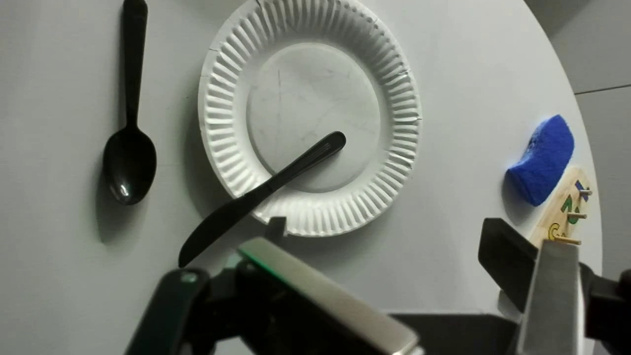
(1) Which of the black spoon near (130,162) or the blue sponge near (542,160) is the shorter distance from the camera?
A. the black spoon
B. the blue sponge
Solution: A.
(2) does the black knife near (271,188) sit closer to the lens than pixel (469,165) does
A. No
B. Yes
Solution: B.
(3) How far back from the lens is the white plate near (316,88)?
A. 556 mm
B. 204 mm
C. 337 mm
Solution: C.
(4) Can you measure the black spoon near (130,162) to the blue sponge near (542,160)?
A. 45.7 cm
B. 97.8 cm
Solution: A.
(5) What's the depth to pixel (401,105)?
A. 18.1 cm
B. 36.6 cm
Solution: B.
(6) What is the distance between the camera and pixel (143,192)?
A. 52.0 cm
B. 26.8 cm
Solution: B.
